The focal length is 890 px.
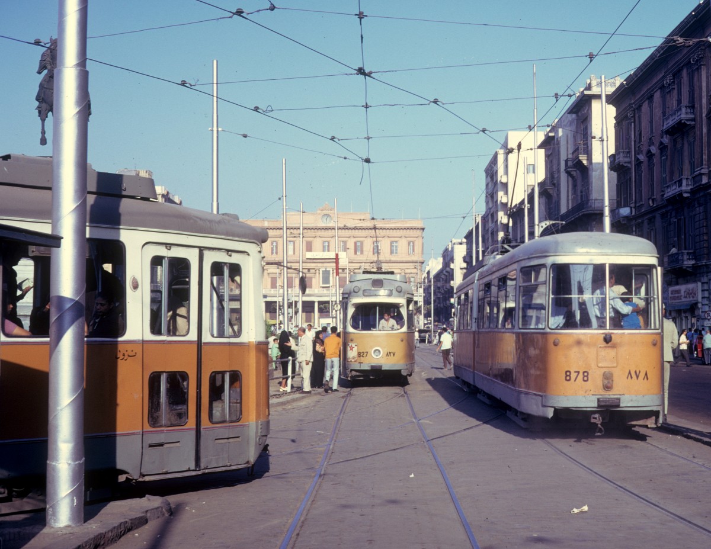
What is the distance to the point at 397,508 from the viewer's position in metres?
8.21

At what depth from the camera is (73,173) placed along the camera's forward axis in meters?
6.91

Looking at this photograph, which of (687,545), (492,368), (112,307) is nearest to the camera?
(687,545)

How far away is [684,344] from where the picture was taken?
131 feet

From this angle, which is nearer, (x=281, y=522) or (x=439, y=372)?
(x=281, y=522)

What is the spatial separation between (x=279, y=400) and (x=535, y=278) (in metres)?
9.32

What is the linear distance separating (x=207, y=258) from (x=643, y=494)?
491cm

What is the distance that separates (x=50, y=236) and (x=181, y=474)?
3.42m

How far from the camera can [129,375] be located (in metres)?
8.22

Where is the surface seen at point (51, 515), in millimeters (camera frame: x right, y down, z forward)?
(-2285, 1811, 6703)

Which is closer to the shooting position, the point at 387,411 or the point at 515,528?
the point at 515,528

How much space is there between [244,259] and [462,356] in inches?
570

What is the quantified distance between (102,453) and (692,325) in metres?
42.2

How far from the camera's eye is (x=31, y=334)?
25.5ft

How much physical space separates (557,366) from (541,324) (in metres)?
0.73

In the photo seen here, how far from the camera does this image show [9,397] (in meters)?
7.50

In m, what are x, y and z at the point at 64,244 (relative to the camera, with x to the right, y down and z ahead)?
(-2.23, -0.23, 6.86)

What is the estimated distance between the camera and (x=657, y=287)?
12992 millimetres

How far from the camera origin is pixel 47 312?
7867 mm

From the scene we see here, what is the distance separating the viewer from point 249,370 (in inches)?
364

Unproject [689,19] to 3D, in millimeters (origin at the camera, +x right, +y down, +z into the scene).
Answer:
(15241, -11657, 40750)

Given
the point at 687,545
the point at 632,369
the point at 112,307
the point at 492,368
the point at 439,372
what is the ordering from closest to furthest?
the point at 687,545 → the point at 112,307 → the point at 632,369 → the point at 492,368 → the point at 439,372
